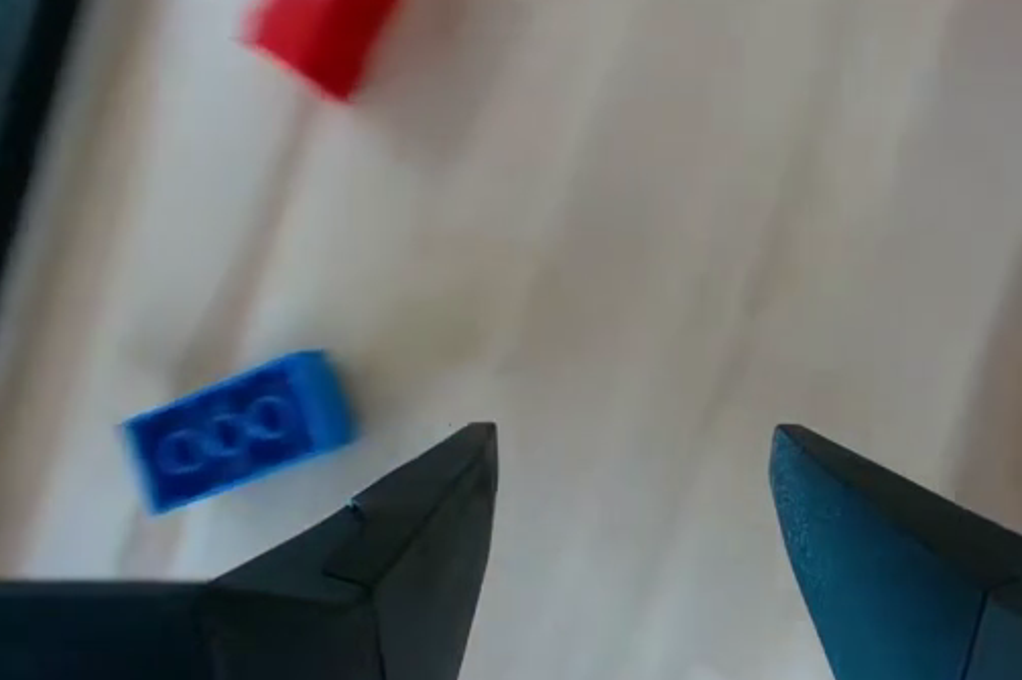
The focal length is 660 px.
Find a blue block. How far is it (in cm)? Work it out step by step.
Position in the image: (236, 429)
Edges: (138, 468), (345, 389)
Apparent span = √((345 − 138)² + (468 − 389)²) = 222 px
Real span ≈ 6.7 cm
Distance = focal length × real span / apparent span = 660 × 6.7 / 222 = 19.9 cm
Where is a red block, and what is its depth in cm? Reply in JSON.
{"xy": [328, 19], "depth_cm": 18.9}
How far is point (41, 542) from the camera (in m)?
0.235
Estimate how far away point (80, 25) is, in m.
0.226
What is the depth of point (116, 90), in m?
0.225
